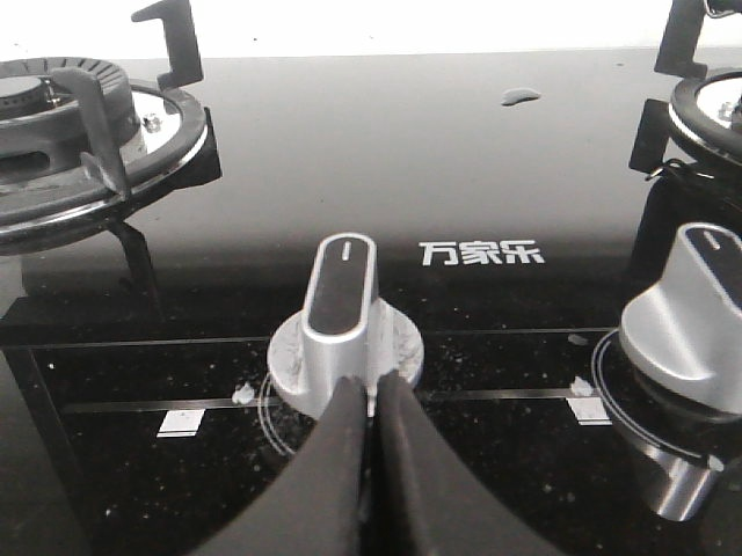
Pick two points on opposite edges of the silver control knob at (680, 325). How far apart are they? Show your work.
Real size ≈ 4.6 cm
Endpoints: (680, 228), (680, 394)
Size in pixels = 394 − 228 = 166 px
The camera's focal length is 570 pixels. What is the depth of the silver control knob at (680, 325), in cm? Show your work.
Distance from the camera = focal length × real size / size in pixels = 570 × 4.6 / 166 = 15.8 cm
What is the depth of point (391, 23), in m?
0.540
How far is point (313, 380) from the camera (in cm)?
14.0
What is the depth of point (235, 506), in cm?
14.6
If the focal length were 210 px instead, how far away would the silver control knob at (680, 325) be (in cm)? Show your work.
Distance from the camera = focal length × real size / size in pixels = 210 × 4.6 / 166 = 5.8 cm
